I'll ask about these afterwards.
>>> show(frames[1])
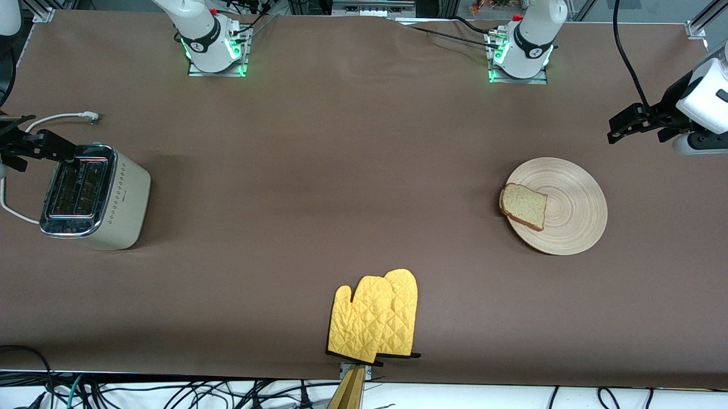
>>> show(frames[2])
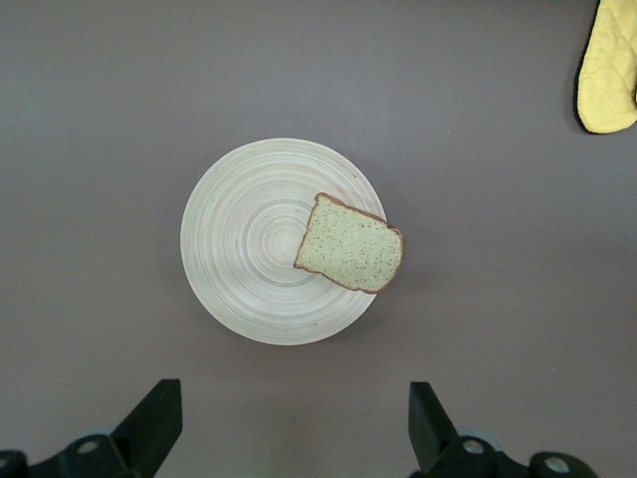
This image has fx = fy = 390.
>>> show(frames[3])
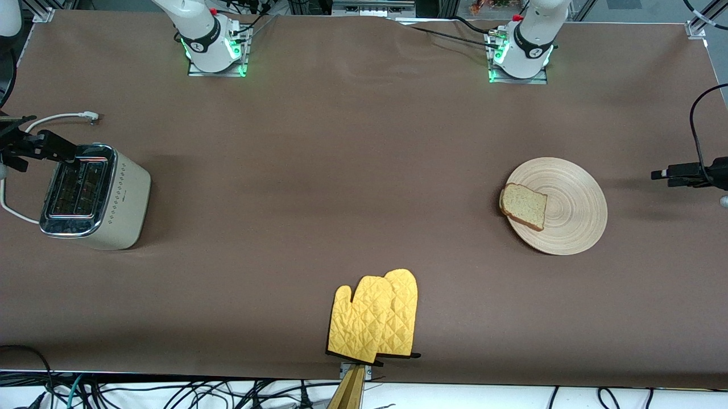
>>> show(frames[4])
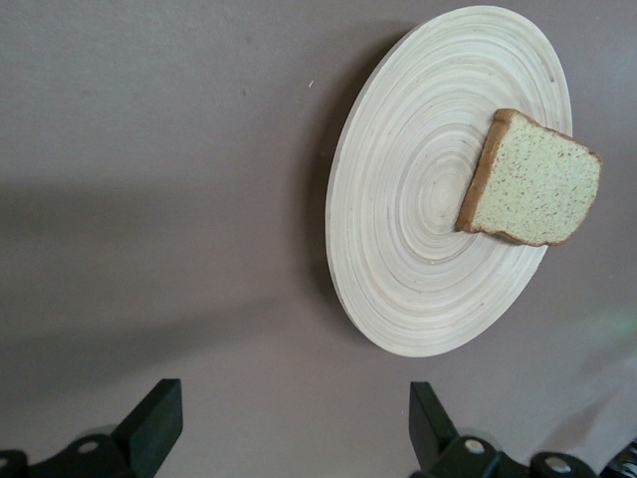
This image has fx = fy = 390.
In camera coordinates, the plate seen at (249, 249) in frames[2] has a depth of 583 millimetres.
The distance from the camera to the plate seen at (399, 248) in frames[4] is 340 millimetres.
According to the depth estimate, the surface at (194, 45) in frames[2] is 543 millimetres from the camera.
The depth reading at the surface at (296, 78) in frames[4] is 266 millimetres.
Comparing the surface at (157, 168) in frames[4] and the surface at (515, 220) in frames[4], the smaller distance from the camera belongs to the surface at (157, 168) in frames[4].
